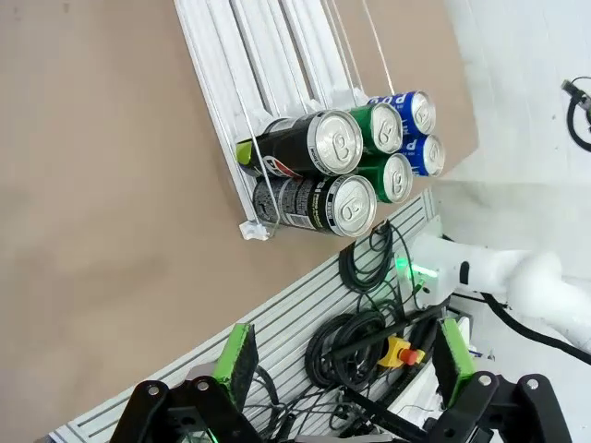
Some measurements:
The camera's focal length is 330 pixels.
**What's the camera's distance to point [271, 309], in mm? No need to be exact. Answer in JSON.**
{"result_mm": 611}

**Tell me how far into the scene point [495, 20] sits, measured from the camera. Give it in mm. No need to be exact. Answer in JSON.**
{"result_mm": 1222}

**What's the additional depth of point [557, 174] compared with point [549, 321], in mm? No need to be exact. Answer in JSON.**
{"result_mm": 780}

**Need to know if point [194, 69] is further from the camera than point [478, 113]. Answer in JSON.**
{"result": false}

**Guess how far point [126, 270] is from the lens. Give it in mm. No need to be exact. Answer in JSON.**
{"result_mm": 310}

